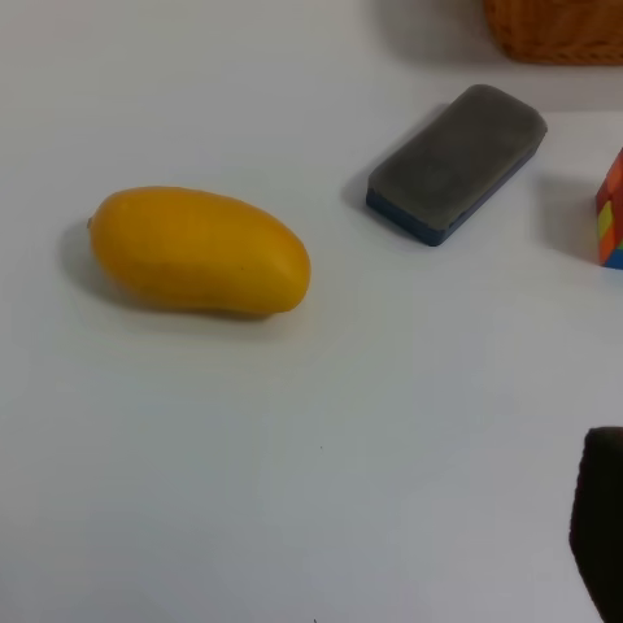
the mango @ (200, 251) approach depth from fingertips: 219 millimeters.
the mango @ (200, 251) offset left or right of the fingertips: Left 11 millimeters.
